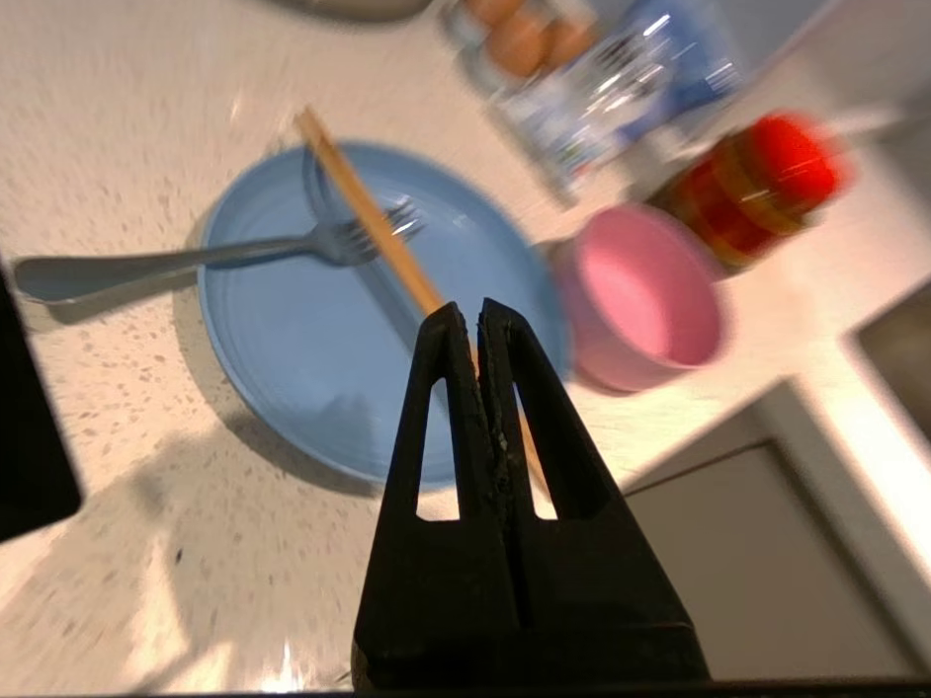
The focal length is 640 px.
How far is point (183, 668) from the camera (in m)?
0.241
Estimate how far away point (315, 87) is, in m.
0.422
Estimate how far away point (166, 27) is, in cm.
39.2
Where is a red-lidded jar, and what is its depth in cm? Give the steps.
Pixel: (754, 186)
Opposite edges: (715, 143), (789, 237)
Size in pixels = sqrt((789 - 715)^2 + (237 - 143)^2) = 120 px
Real size: about 8.1 cm
Distance from the camera = focal length * real size / size in pixels = 640 * 8.1 / 120 = 43.2 cm
